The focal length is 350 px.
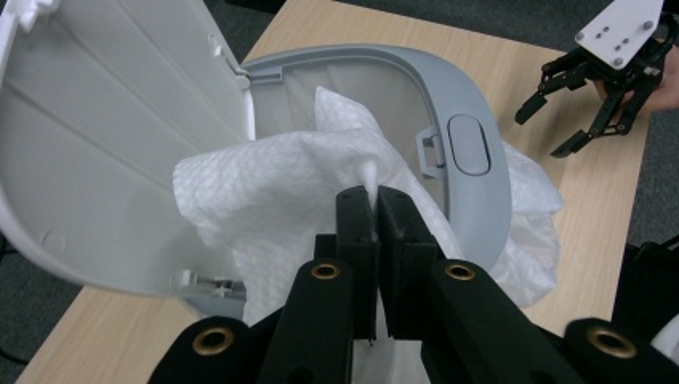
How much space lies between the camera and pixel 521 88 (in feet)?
1.657

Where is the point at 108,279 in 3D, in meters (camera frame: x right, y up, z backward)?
(-0.084, -0.031, -0.125)

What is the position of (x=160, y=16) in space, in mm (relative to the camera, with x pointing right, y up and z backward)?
(-90, 88, -173)

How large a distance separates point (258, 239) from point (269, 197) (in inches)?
1.11

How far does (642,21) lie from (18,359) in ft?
5.691

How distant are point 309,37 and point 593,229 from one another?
1.678 ft

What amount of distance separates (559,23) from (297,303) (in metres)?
1.756

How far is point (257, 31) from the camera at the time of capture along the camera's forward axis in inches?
63.48

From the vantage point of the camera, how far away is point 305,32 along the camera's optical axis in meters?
0.610

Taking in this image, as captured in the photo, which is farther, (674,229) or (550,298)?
(674,229)

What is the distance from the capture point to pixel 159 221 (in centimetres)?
15.3

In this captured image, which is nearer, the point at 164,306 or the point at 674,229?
the point at 164,306

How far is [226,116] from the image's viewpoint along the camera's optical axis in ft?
0.746

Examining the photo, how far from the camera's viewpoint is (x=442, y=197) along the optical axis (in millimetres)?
202

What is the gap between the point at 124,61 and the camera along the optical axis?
14.7 cm

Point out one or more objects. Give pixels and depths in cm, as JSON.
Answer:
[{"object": "lid", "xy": [103, 136], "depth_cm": 13.3}, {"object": "bin", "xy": [471, 160], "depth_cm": 19.9}]

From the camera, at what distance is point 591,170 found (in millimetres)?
443
